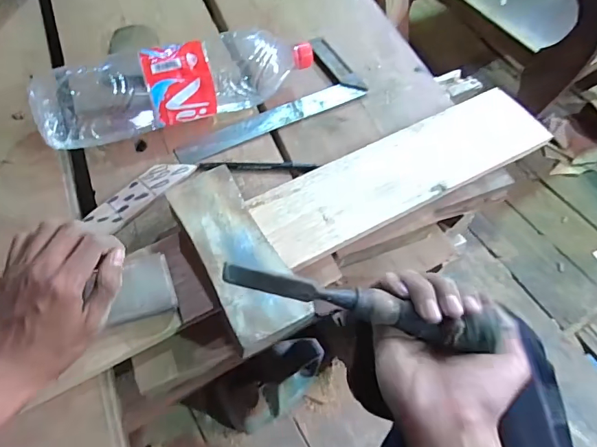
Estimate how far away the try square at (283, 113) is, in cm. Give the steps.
Opposite edges: (180, 163), (328, 43)
Physical span ≈ 23.8 cm
Span in pixels = √((328 - 180)² + (163 - 43)²) = 191 px
Focal length ≈ 440 px
Depth = focal length · physical span / span in pixels = 440 · 23.8 / 191 = 54.8 cm
